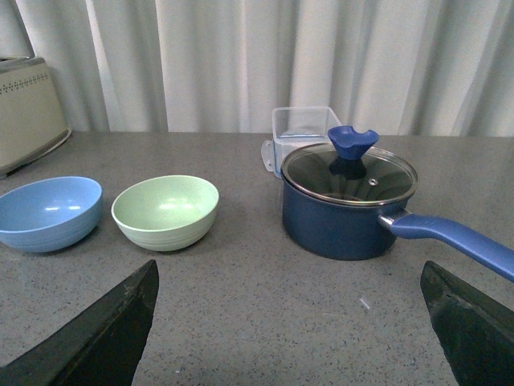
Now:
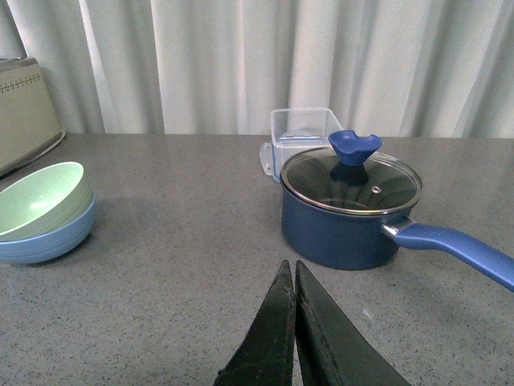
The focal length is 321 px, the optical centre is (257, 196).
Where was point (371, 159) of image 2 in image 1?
[369, 154]
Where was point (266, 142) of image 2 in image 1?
[267, 140]
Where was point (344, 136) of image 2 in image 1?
[342, 131]
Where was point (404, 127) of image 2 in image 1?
[403, 125]
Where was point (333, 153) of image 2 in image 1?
[332, 149]
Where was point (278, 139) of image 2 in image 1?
[279, 137]
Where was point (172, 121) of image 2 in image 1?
[175, 120]
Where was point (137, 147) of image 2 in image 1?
[142, 144]
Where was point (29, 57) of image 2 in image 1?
[37, 56]
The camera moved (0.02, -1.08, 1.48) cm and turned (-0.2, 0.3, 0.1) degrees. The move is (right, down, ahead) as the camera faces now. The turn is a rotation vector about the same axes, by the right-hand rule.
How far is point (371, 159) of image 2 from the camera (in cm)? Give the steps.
Match in image 1: (369, 154)
Lens distortion: small
Without the rotation = (369, 154) rotated by (0.2, -0.3, -0.1) degrees = (367, 153)
Shift in y = 153 - 159 = -6 px, too small to triangulate
Depth: about 41.7 cm
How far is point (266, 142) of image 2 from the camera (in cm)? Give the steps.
Match in image 1: (267, 140)
Lens distortion: small
Without the rotation = (267, 140) rotated by (0.2, -0.3, -0.1) degrees = (265, 139)
Shift in y = 139 - 142 = -3 px, too small to triangulate
Depth: about 71.2 cm
